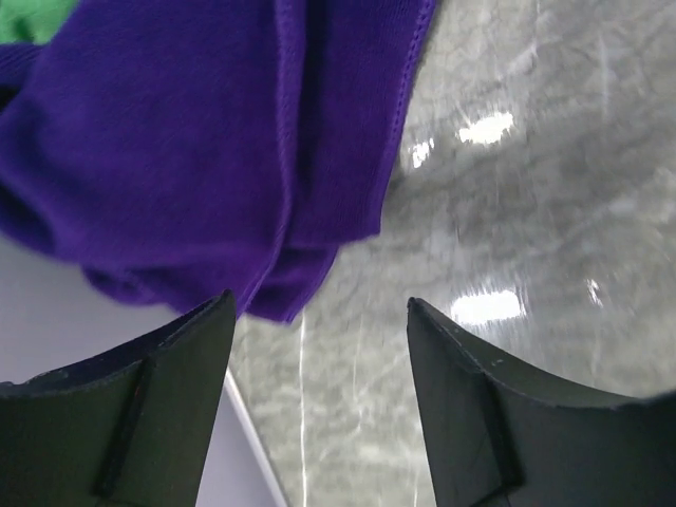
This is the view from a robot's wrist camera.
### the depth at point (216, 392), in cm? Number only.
12.8

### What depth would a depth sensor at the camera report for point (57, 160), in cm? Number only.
15.0

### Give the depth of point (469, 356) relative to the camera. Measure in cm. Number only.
9.1

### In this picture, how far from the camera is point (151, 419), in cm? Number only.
8.5

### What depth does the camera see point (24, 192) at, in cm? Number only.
14.9

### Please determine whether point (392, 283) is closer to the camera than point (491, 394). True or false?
false

